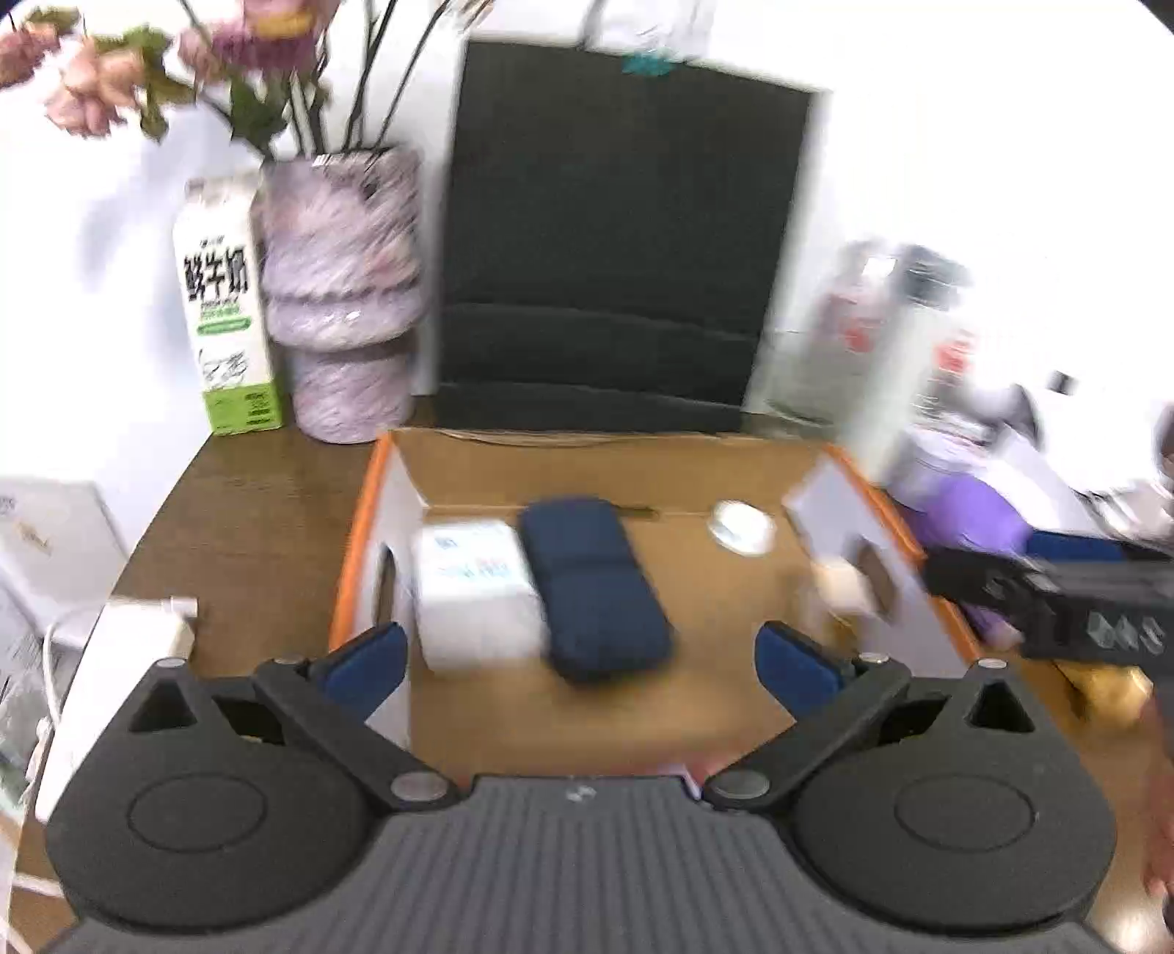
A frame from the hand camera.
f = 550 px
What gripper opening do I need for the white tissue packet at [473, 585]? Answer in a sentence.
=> A gripper closing on the white tissue packet at [473, 585] needs an opening of about 6.3 cm.
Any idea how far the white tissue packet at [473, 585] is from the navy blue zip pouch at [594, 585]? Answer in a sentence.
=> A string stretched from the white tissue packet at [473, 585] to the navy blue zip pouch at [594, 585] would measure 6.9 cm.
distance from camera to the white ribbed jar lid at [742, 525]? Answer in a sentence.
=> The estimated depth of the white ribbed jar lid at [742, 525] from the camera is 38.9 cm.
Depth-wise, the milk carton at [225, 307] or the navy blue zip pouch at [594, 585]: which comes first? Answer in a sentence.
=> Depth-wise, of the milk carton at [225, 307] and the navy blue zip pouch at [594, 585], the nearer is the navy blue zip pouch.
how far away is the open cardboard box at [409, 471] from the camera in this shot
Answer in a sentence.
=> From the lens, the open cardboard box at [409, 471] is about 35.3 cm away.
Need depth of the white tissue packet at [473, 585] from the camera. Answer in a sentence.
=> The camera sees the white tissue packet at [473, 585] at a depth of 28.3 cm.
